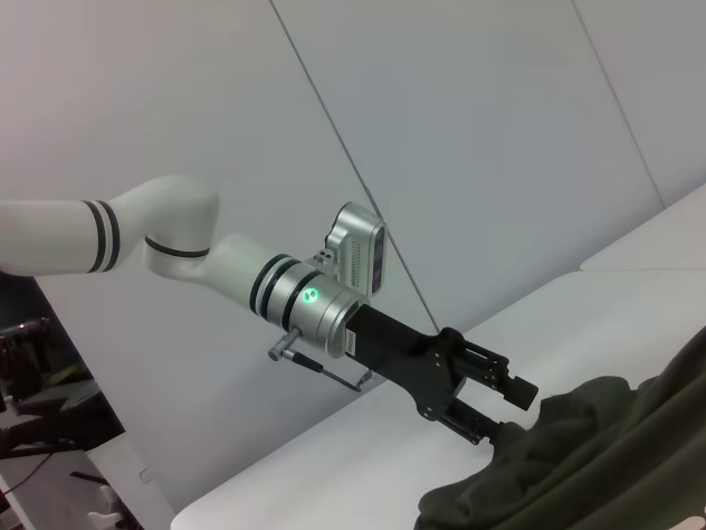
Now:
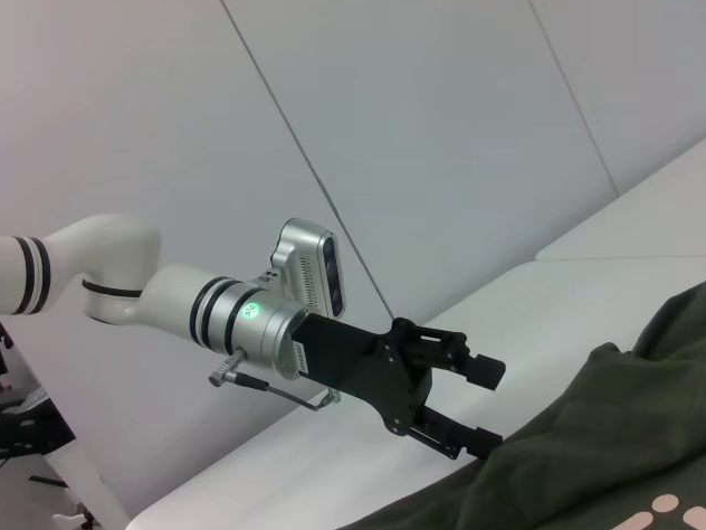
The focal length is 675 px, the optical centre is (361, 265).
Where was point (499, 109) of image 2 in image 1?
[545, 118]
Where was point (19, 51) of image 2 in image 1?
[82, 58]
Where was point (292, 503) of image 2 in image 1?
[335, 500]
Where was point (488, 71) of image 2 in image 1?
[534, 80]
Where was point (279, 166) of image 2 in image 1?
[326, 171]
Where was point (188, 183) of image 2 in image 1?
[238, 188]
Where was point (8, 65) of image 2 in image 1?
[71, 71]
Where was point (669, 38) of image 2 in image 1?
out of view
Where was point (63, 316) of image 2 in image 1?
[116, 314]
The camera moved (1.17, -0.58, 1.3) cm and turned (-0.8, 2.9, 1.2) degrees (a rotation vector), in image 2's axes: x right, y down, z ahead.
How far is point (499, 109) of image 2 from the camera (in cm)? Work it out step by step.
Same point in image 1: (545, 118)
Lens distortion: small
Corrected for the turn = (545, 118) rotated by (0.8, -2.9, -1.2) degrees = (506, 107)
Disparity in x = 506 - 499 = 7 px, too small to triangulate
Depth by eye ≈ 93.6 cm
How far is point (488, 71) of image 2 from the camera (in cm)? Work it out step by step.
Same point in image 1: (534, 80)
Lens distortion: small
Corrected for the turn = (534, 80) rotated by (0.8, -2.9, -1.2) degrees = (495, 69)
Disparity in x = 495 - 488 = 7 px, too small to triangulate
Depth by eye ≈ 92.9 cm
